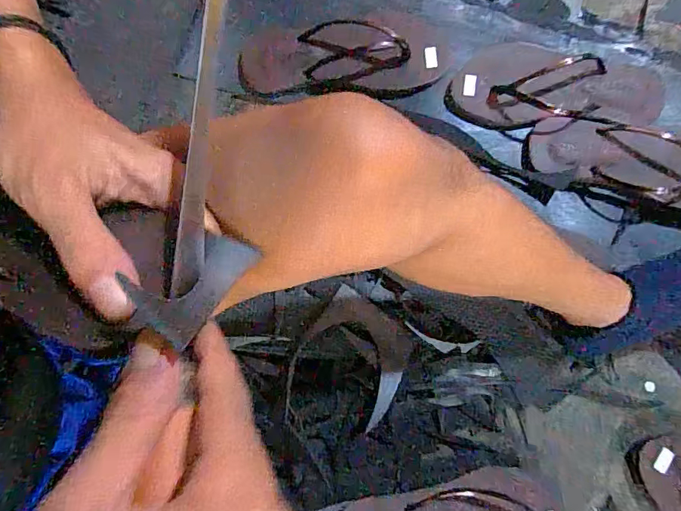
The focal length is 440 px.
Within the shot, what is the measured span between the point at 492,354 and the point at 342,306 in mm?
172

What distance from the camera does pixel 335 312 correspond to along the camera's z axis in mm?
488

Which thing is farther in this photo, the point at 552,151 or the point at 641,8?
the point at 641,8

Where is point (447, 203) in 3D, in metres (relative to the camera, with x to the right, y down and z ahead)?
(0.057, -0.027, 0.238)

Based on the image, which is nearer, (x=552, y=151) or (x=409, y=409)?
(x=409, y=409)

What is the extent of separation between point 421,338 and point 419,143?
31.7 centimetres

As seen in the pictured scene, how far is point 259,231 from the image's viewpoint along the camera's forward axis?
0.209 metres

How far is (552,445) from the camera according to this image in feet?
1.601

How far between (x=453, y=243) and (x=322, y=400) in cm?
25.7

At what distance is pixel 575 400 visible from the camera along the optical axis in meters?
0.498

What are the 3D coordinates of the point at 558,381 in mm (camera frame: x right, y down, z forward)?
(239, 139, 500)

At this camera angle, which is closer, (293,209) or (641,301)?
(293,209)

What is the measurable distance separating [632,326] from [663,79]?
0.968 feet

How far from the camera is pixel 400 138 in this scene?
207mm

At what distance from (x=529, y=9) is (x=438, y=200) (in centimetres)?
46.2

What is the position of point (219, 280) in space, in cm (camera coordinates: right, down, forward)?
(-5.3, 1.1, 19.4)

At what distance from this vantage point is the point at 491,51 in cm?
54.2

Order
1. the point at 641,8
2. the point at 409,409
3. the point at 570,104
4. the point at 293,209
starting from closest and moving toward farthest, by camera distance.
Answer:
the point at 293,209 → the point at 409,409 → the point at 570,104 → the point at 641,8

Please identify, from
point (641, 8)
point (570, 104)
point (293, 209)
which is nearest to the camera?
point (293, 209)

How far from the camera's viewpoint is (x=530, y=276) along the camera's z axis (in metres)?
0.343

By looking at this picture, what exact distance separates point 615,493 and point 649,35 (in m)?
0.547

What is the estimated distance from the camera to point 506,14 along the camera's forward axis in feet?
1.807

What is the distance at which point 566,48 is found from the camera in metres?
0.541
